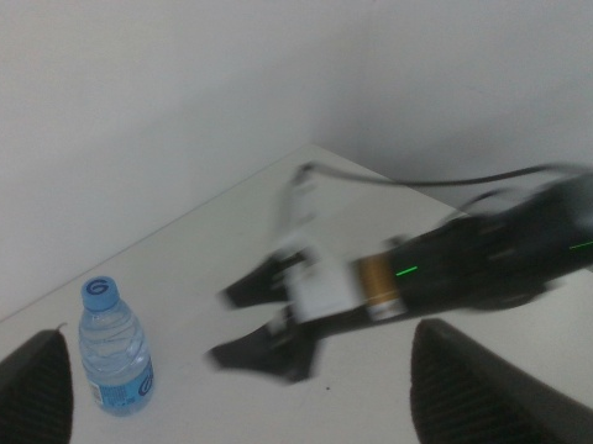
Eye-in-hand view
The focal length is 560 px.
bottle visible: 1
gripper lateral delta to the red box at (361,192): Not in this picture
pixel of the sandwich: Not in this picture
